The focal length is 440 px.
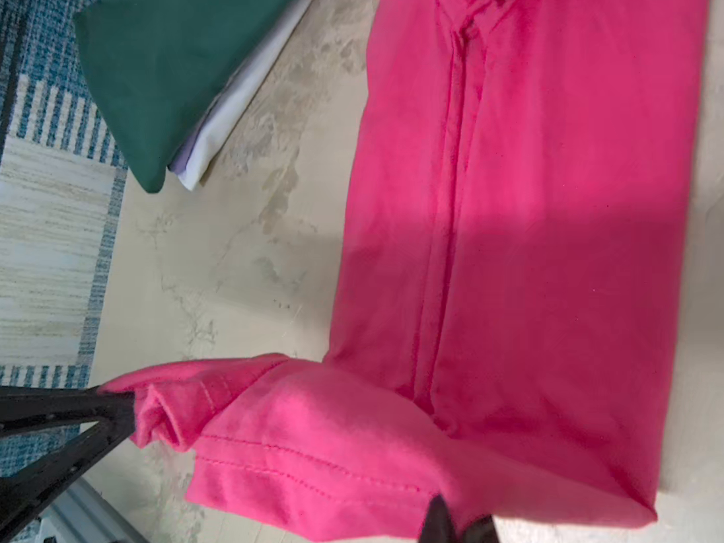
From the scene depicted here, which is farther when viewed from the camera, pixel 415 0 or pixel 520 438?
pixel 415 0

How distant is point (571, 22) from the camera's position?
22.5cm

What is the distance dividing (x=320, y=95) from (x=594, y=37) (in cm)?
22.1

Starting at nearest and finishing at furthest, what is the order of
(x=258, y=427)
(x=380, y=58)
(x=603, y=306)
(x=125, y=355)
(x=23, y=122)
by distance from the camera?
(x=258, y=427) < (x=603, y=306) < (x=380, y=58) < (x=125, y=355) < (x=23, y=122)

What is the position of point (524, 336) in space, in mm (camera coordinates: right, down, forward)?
(84, 31, 216)

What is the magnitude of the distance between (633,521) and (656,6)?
0.740 ft

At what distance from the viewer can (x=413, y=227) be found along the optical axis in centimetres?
28.2

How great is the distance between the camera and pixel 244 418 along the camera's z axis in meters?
0.15

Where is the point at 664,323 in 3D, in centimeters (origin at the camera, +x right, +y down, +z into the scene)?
(13.4, 2.2, 17.4)

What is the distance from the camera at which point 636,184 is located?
18.8 cm

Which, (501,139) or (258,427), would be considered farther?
(501,139)

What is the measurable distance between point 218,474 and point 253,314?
0.792 ft

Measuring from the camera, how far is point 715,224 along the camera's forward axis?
0.547 feet

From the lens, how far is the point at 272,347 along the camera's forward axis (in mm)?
373

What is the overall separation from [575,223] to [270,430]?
16.2 cm

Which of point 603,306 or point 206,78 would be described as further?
point 206,78

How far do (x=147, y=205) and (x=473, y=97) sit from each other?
0.43 m

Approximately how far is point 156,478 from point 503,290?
0.40m

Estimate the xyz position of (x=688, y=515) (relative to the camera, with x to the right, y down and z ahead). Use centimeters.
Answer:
(13.6, 9.6, 16.1)

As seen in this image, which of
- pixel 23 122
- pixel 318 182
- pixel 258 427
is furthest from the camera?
pixel 23 122

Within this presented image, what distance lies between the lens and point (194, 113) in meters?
0.43

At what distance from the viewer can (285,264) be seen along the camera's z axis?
0.38 m

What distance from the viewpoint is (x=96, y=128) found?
67.2 centimetres
